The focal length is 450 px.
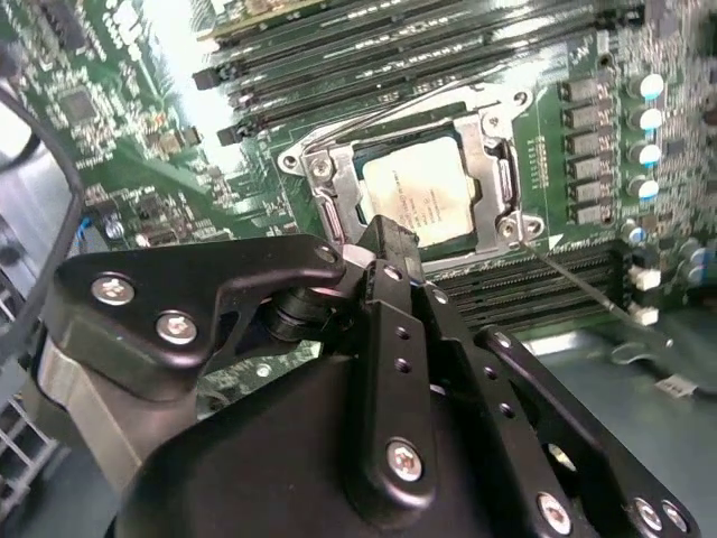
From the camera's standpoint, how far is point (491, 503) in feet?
0.236

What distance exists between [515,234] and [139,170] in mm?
166

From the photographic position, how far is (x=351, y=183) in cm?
18.3

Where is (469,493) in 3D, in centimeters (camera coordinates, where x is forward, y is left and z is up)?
(7.4, -1.9, -3.8)

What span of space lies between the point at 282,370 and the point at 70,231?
0.406 ft

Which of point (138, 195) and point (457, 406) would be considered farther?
point (138, 195)

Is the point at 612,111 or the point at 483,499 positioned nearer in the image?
the point at 483,499

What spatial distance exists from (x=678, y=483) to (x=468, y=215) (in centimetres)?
12.4

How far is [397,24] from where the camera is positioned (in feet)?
0.522

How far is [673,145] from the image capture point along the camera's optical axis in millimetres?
179

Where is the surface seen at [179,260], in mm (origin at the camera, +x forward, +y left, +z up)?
(86, 35, 1)

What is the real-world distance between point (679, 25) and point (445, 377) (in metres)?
0.160

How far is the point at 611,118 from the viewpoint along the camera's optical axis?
17.6cm

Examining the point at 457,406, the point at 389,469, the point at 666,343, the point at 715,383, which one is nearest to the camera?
the point at 389,469

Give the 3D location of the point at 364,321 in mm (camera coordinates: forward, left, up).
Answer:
(101, -2, -13)

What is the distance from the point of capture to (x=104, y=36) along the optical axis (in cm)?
16.5

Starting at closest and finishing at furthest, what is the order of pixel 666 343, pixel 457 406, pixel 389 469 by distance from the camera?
pixel 389 469 < pixel 457 406 < pixel 666 343

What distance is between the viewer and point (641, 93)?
16.6 centimetres

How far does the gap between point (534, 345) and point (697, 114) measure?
0.401ft

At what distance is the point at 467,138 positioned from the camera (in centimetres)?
17.4

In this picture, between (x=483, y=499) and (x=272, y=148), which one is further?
(x=272, y=148)

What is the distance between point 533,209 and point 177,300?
16.3 cm

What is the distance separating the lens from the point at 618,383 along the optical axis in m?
0.197
